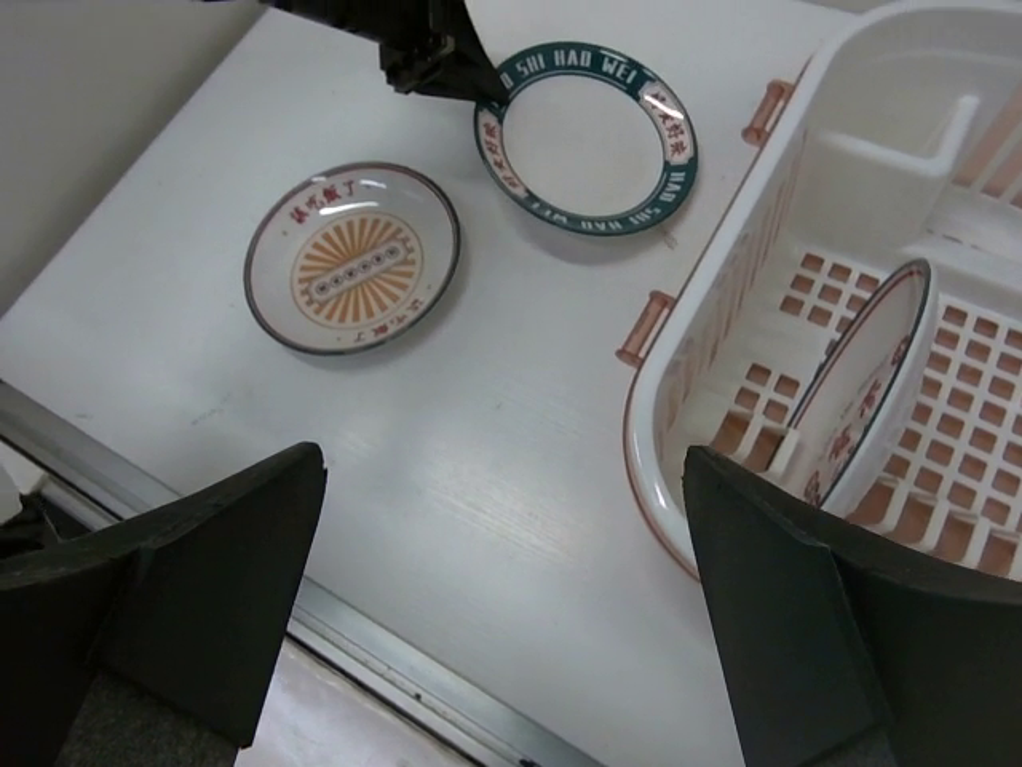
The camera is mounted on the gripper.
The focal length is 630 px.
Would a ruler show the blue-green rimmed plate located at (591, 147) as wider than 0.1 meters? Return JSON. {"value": true}
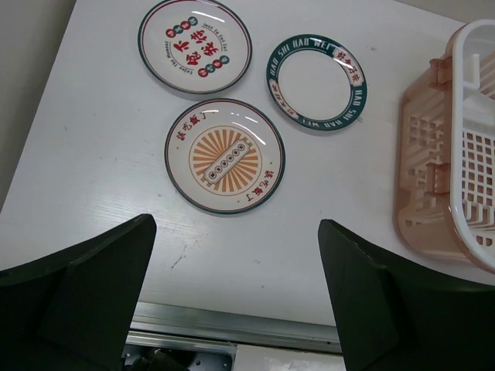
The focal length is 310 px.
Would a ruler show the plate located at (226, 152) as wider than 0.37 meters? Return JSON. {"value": false}
